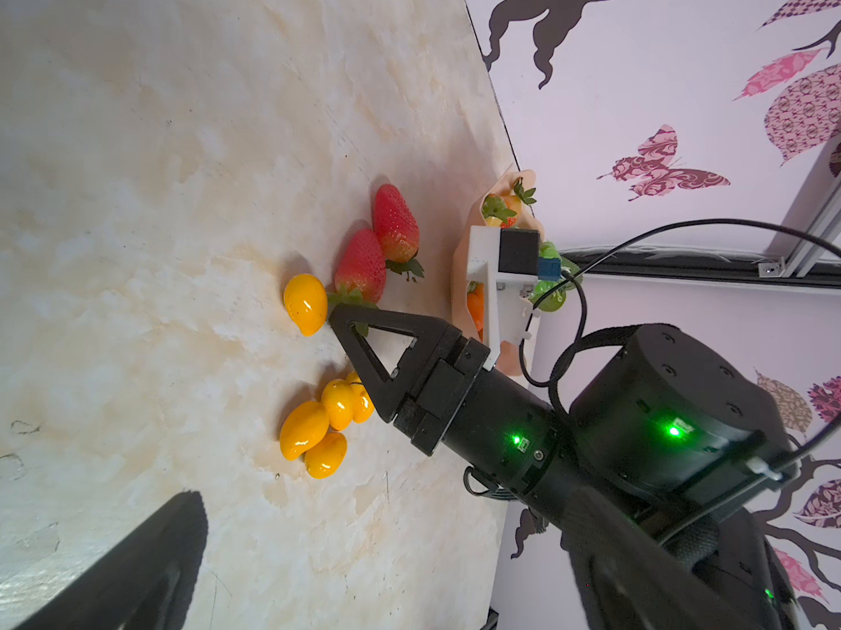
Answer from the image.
From the wrist camera view, how far is the strawberry at (359, 274) from the fingertips?
Answer:
Around 7.4 inches, I'd say.
